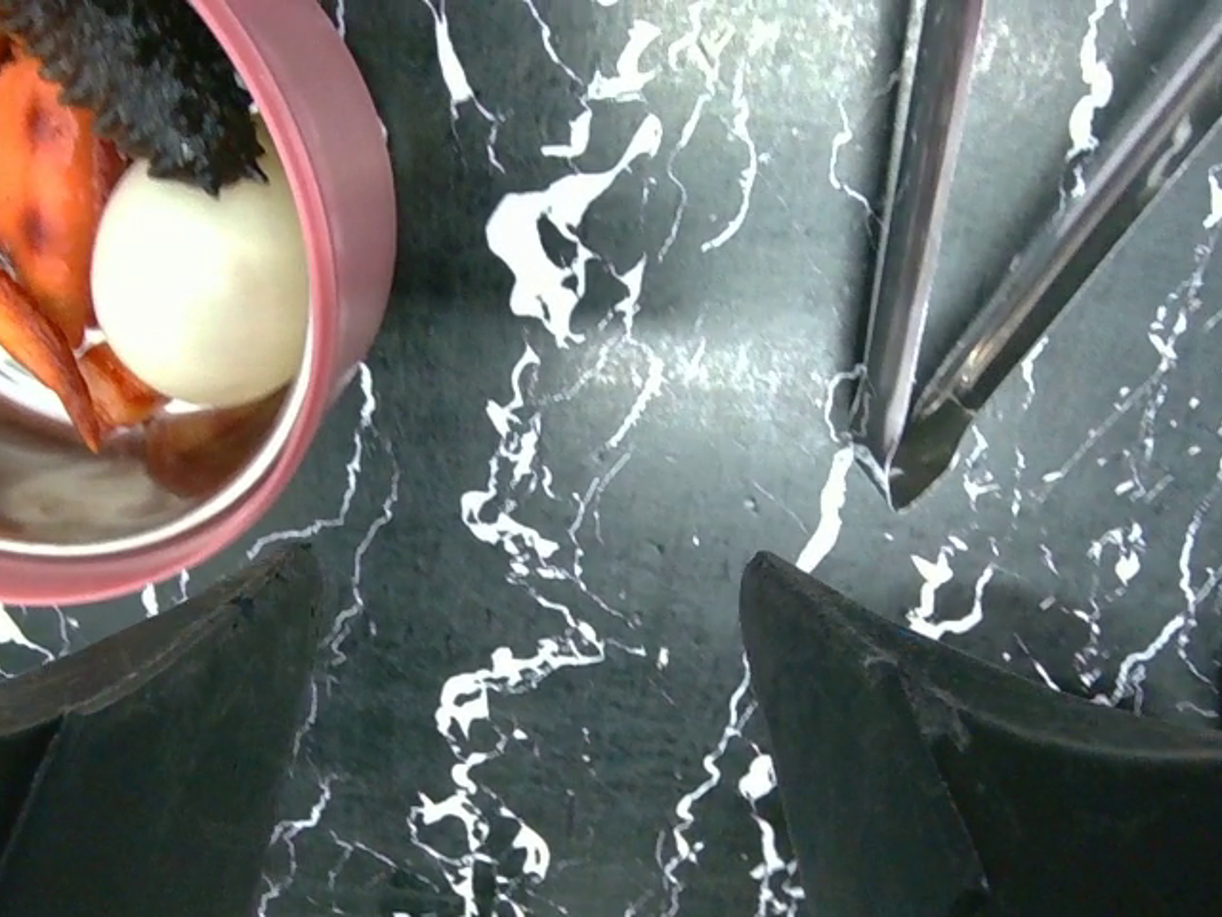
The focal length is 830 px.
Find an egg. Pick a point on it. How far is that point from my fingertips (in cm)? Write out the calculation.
Where the fingertips would meet: at (527, 565), depth: about 14.9 cm
Egg: at (199, 268), depth: about 15.5 cm
Forward = object depth - fingertip depth = 15.5 - 14.9 = 0.6 cm
Right of the fingertips: about -6.2 cm
Down from the fingertips: about -5.5 cm
Straight-line distance = sqrt(forward^2 + right^2 + down^2) = sqrt(0.6^2 + (-6.2)^2 + (-5.5)^2) = 8.3 cm
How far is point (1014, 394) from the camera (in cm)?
21.9
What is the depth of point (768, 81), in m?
0.186
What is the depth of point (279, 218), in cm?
15.6
